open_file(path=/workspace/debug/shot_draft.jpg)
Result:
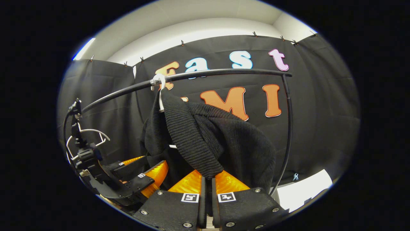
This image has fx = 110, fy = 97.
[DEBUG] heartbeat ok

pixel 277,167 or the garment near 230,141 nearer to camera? the garment near 230,141
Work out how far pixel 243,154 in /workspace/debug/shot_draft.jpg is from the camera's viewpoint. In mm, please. 146 millimetres
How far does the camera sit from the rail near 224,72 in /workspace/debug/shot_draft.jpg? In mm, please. 241 millimetres
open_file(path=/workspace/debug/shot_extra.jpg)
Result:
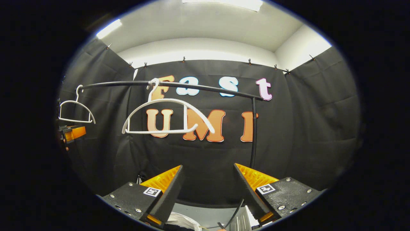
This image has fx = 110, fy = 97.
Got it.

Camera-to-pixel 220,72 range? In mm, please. 1038 millimetres
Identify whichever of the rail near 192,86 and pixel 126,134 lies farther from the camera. pixel 126,134
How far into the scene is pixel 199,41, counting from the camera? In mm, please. 1557 millimetres
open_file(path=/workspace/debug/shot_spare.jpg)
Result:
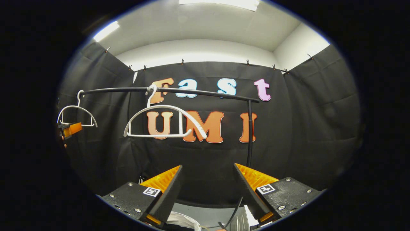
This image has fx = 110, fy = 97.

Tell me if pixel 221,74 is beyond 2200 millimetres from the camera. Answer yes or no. no
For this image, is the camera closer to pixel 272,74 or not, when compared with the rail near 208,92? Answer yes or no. no
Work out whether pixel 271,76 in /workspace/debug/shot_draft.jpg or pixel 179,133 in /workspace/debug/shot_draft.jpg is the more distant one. pixel 271,76 in /workspace/debug/shot_draft.jpg
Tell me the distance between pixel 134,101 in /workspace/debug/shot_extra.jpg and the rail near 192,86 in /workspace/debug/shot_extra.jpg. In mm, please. 1082 millimetres
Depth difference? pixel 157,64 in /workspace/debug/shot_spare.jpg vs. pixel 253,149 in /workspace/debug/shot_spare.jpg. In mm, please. 303 millimetres
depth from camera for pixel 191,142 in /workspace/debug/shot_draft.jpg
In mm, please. 118 millimetres
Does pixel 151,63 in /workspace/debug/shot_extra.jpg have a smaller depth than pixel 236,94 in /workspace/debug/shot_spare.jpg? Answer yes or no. no
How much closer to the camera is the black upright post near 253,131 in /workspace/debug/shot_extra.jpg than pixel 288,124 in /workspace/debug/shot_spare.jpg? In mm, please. 519 millimetres
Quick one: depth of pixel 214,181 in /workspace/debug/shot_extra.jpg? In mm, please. 877 millimetres
